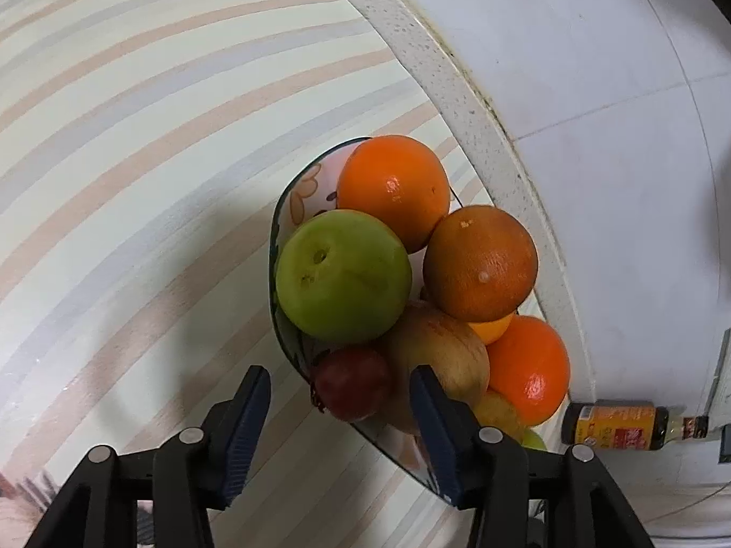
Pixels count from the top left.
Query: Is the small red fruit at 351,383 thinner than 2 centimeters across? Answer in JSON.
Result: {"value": false}
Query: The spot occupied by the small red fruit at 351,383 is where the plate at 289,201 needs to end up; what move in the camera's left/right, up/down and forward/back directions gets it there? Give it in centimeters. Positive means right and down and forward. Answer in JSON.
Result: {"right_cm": 2.6, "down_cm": 7.4, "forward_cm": -1.8}
